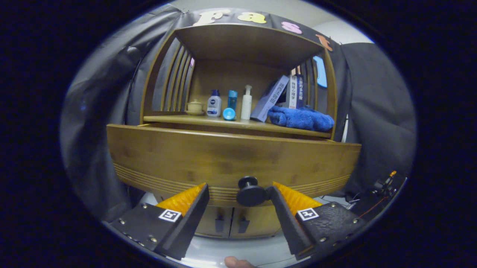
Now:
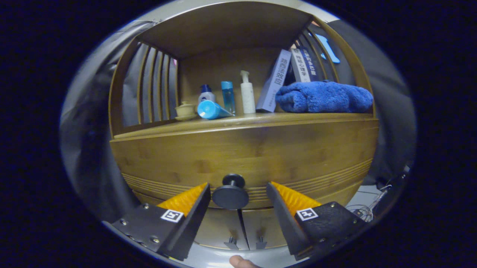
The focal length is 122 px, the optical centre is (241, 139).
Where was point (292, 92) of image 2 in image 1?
[280, 113]
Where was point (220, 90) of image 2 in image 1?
[226, 97]
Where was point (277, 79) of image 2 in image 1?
[272, 98]
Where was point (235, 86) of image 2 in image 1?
[238, 96]
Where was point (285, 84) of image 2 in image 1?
[277, 103]
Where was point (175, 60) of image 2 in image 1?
[193, 59]
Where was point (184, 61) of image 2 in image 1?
[199, 62]
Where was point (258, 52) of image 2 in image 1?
[264, 70]
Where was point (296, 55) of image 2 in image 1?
[292, 81]
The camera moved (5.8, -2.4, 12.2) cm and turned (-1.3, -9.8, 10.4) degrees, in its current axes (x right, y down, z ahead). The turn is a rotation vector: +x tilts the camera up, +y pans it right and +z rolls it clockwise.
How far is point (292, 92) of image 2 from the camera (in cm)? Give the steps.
In image 1: (280, 113)
Lens distortion: too large to triangulate
Depth ≈ 16.7 cm
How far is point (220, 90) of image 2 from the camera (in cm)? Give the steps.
In image 1: (226, 97)
Lens distortion: too large to triangulate
Depth ≈ 46.2 cm
